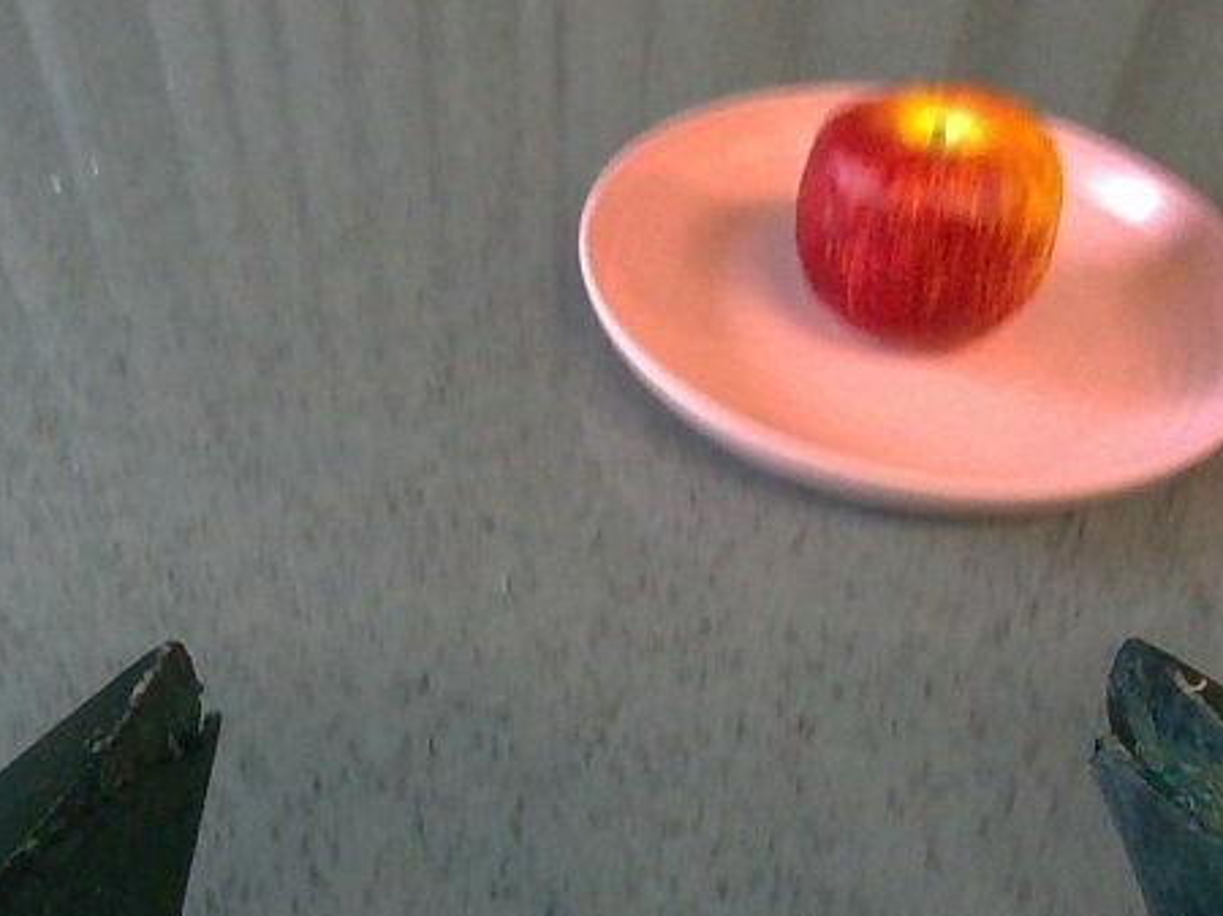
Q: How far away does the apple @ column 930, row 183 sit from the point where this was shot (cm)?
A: 27.2 cm
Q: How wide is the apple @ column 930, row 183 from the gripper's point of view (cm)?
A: 6.6 cm
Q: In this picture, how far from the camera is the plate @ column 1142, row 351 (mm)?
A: 307 mm
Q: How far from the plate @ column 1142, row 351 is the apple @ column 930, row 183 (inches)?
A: 3.6 in
